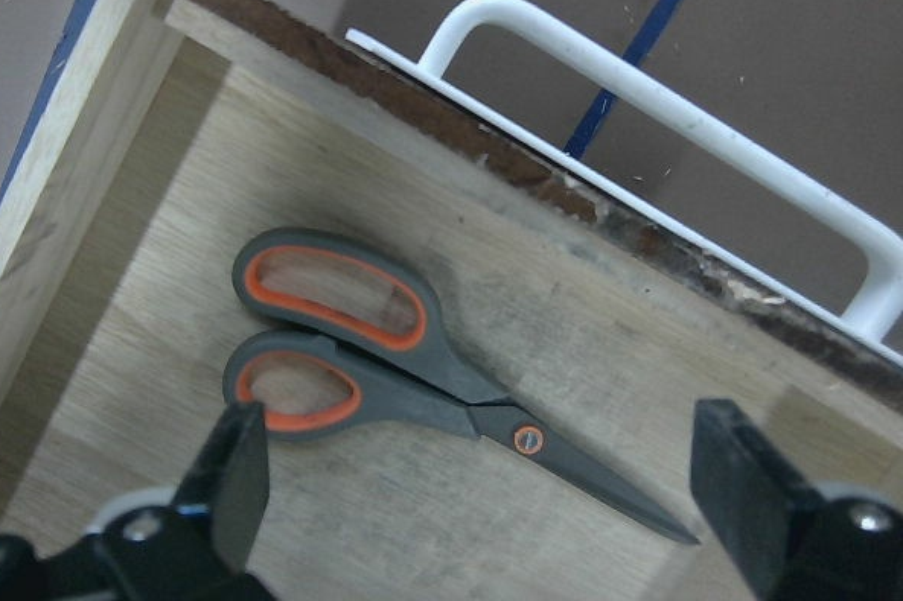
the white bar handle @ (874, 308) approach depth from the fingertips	7 centimetres
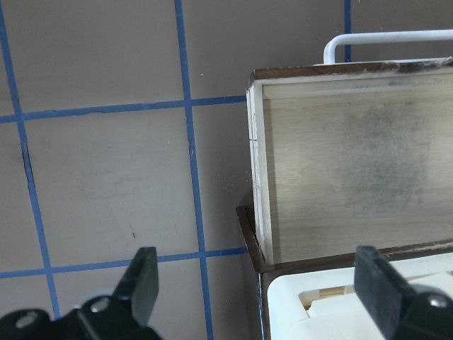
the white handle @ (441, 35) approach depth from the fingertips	23 centimetres
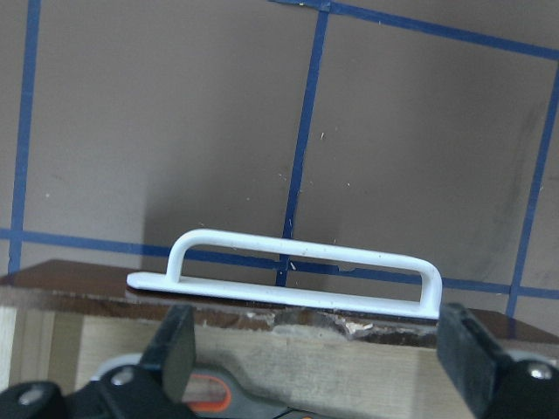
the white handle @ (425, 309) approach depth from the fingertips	8 centimetres
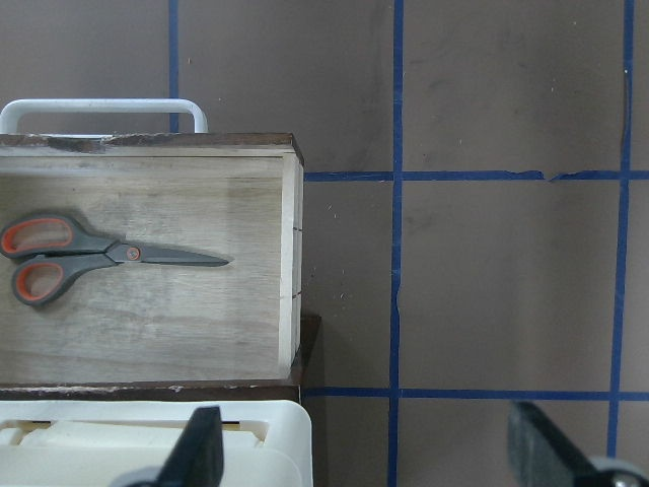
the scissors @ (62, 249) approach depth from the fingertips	24 centimetres
